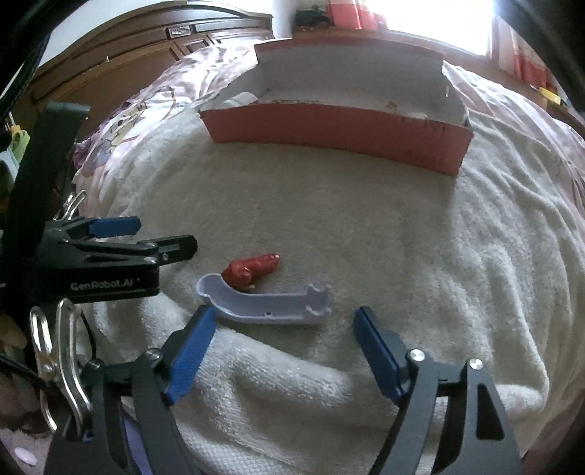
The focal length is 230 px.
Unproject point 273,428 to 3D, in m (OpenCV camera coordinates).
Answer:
(-0.005, 0.088, 0.085)

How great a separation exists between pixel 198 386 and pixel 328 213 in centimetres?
13.9

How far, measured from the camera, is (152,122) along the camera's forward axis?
0.379 meters

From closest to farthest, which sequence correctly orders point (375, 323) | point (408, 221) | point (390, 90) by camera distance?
1. point (375, 323)
2. point (408, 221)
3. point (390, 90)

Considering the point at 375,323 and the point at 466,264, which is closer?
the point at 375,323

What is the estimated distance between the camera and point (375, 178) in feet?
0.548

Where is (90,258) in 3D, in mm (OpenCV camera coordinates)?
(-95, 4, 81)

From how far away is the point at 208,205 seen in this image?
19.0cm

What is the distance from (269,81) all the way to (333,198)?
27.6 cm

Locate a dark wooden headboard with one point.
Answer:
(146,48)

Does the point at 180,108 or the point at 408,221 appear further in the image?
the point at 180,108

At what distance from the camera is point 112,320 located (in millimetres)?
122

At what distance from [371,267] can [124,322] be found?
16.8 cm

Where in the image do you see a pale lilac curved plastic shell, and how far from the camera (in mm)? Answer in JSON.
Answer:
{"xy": [261, 300], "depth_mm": 127}

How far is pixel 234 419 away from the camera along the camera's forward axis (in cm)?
8.5

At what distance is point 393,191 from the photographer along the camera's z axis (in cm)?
15.7

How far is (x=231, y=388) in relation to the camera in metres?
0.091

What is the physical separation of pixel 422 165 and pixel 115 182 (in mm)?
391

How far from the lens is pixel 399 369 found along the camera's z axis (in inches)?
2.52
